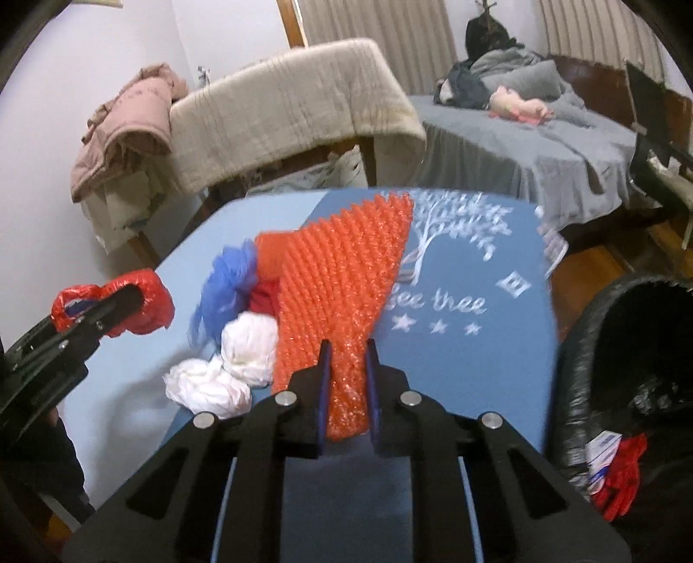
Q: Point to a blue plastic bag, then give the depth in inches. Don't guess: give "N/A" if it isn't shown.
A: (225, 282), 8 inches
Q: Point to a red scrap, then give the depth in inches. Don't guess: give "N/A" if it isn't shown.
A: (264, 297), 9 inches
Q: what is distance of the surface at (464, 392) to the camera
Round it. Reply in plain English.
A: Around 6 inches.
